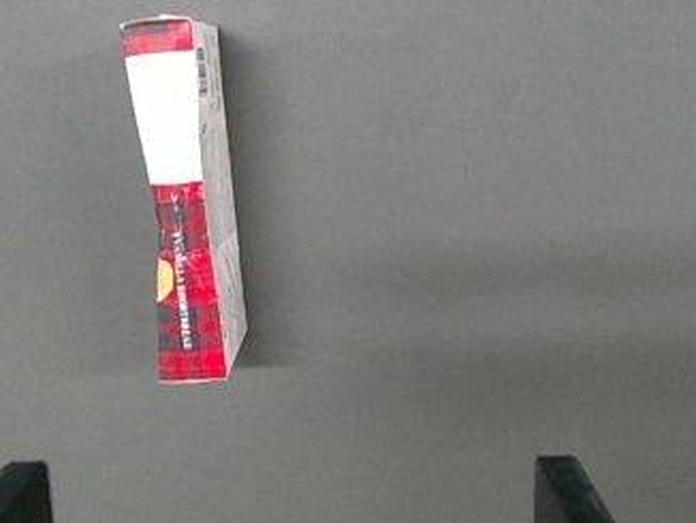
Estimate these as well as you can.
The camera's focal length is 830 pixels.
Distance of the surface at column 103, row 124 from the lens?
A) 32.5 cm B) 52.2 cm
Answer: B
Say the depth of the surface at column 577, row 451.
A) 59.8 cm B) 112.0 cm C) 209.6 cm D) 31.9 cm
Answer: A
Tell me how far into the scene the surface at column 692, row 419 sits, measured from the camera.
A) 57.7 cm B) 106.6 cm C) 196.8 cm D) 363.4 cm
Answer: A
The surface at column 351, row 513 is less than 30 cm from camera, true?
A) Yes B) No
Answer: B
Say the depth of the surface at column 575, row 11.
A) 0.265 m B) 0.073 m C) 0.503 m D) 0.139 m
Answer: C
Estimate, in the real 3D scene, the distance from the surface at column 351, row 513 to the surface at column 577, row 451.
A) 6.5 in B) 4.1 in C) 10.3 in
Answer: A
